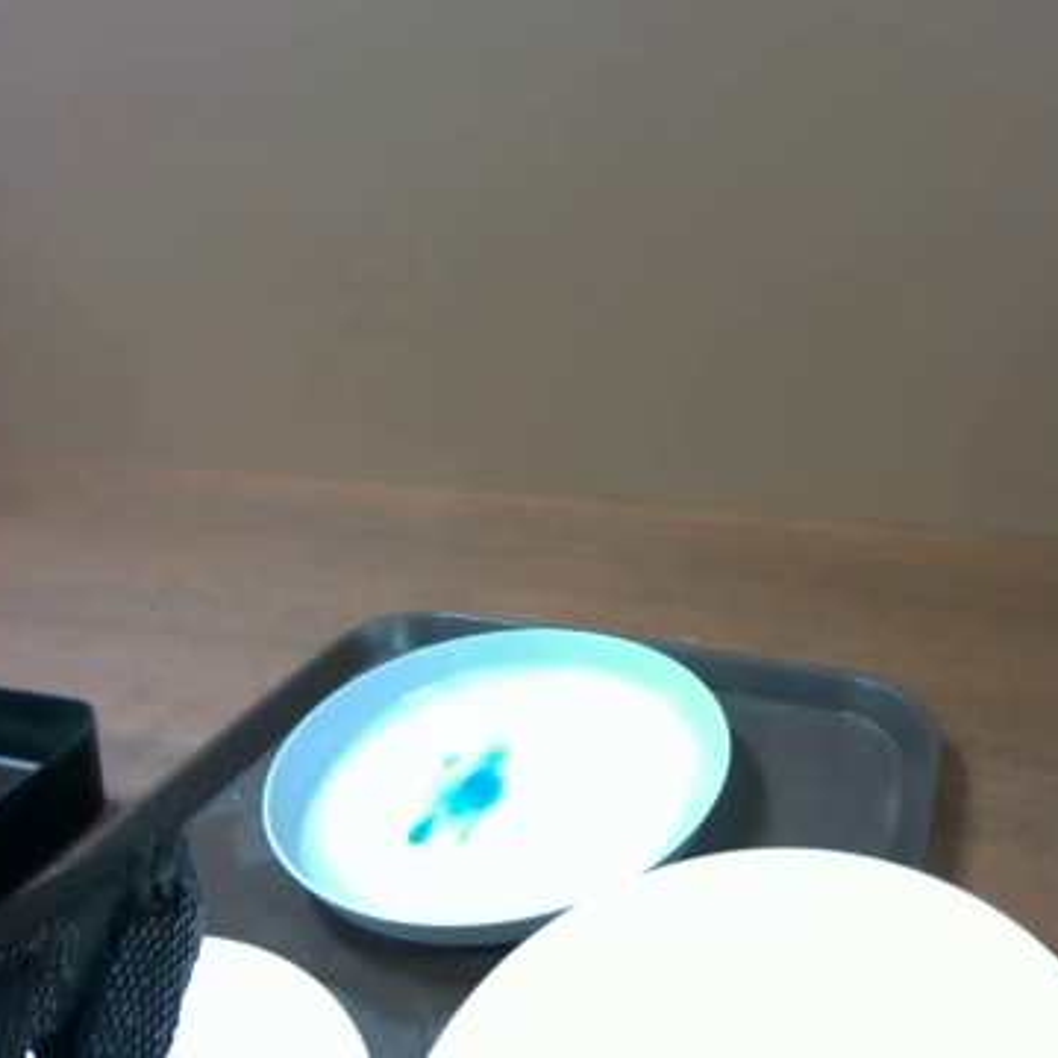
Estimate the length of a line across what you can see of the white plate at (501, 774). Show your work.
Physical size ≈ 18.0 cm
Edge pixels: (297, 881), (692, 673)
Size in pixels = √((692 - 297)² + (881 - 673)²) = 446 px
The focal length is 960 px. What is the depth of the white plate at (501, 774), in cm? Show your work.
Distance = focal length × physical size / size in pixels = 960 × 18.0 / 446 = 38.7 cm
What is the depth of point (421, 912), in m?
0.333
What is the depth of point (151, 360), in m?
0.756
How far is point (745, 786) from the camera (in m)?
0.388
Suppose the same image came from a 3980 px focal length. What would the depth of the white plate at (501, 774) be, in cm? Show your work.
Distance = focal length × physical size / size in pixels = 3980 × 18.0 / 446 = 160.6 cm
